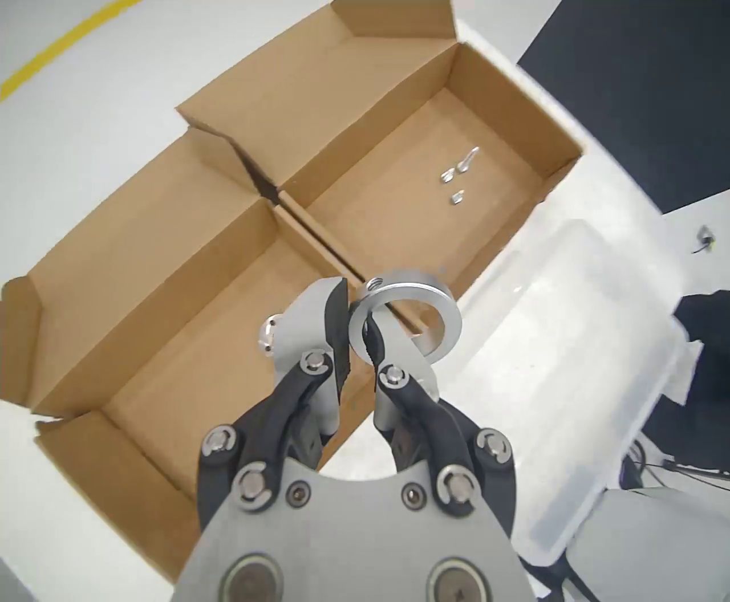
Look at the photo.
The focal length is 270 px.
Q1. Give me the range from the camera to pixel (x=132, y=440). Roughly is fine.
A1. ~11 inches.

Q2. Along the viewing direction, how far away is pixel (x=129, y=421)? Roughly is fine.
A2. ~12 inches.

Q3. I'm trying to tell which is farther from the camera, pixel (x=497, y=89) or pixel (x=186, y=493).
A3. Pixel (x=497, y=89).

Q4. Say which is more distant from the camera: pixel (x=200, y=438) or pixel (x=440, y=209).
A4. Pixel (x=440, y=209).

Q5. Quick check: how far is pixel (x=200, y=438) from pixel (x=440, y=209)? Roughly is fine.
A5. ~16 inches.

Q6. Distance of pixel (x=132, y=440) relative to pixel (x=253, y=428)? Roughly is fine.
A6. ~13 inches.

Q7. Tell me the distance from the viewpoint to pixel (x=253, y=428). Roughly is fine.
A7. ~3 inches.

